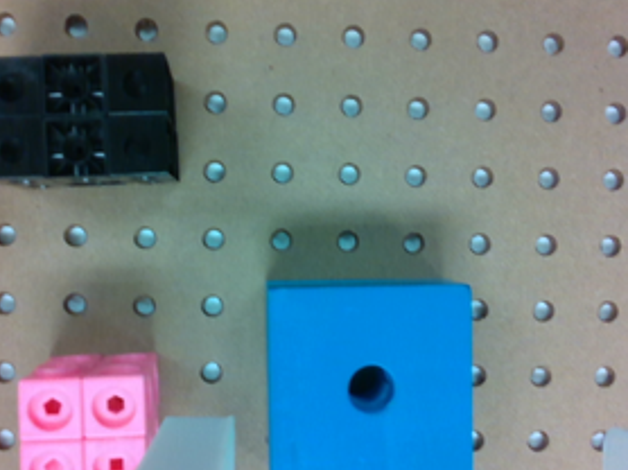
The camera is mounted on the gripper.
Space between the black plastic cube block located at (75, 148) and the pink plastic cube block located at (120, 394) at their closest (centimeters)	6.2
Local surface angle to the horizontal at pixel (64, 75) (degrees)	15
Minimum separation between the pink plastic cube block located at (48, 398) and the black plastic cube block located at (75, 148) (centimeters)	6.0
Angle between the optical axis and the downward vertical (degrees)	7
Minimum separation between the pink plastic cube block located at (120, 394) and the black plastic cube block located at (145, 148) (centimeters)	6.1
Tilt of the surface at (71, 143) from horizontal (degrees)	7
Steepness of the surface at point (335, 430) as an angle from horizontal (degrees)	1
